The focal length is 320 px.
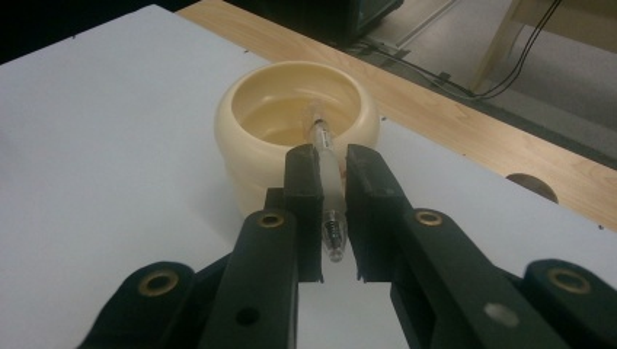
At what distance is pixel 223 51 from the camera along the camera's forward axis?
15.39 inches

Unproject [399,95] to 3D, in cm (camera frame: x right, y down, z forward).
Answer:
(11.2, -9.7, 38.3)

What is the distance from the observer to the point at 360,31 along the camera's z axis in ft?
5.17

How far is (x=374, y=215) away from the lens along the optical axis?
0.08 m

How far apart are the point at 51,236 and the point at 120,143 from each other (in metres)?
0.10

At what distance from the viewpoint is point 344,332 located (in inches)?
7.97

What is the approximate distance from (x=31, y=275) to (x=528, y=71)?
1918 millimetres

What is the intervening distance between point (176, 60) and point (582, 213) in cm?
45.2

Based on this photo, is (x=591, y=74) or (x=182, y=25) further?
(x=591, y=74)

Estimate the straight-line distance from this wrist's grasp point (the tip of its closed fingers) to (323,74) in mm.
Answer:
133

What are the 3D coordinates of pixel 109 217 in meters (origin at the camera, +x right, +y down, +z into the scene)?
(-0.156, 0.033, 0.248)

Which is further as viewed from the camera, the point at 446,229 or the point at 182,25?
the point at 182,25

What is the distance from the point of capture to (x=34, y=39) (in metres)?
0.45

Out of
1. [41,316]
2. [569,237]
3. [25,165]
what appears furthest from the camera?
[25,165]

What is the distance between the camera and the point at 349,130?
6.91 inches

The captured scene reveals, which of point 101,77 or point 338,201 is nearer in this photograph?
point 338,201

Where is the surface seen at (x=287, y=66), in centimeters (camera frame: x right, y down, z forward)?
(-1.4, -7.5, 21.7)

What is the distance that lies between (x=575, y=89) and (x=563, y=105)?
166 mm

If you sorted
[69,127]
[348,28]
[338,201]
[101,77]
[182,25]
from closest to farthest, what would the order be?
1. [338,201]
2. [69,127]
3. [101,77]
4. [182,25]
5. [348,28]

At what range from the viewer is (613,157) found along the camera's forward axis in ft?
3.92

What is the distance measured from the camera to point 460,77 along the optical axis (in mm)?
1481

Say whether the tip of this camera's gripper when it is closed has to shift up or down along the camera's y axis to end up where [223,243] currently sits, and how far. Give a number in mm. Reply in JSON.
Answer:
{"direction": "down", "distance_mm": 43}

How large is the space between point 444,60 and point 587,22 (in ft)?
1.98

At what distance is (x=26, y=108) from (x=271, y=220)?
0.38 meters

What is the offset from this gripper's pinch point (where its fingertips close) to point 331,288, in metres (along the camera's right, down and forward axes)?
(0.008, 0.071, 0.107)

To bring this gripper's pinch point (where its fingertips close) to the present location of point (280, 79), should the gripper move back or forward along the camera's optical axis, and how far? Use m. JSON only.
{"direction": "forward", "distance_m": 0.111}

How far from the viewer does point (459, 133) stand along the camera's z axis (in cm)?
34.5
